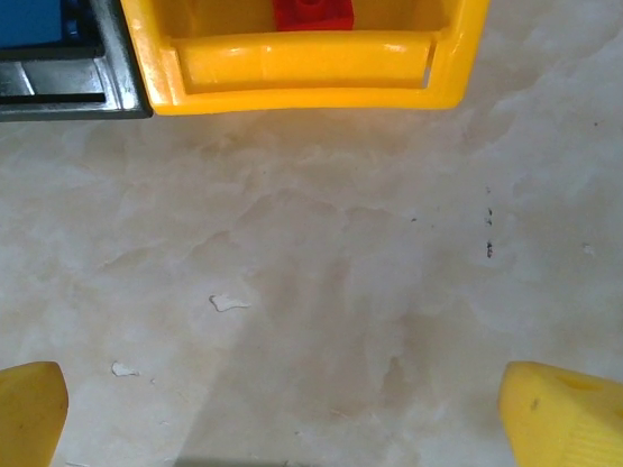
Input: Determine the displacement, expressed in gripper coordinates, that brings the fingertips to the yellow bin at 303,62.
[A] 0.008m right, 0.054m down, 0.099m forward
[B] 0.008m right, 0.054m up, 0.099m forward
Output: B
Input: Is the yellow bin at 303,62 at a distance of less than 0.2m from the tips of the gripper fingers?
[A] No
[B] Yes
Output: B
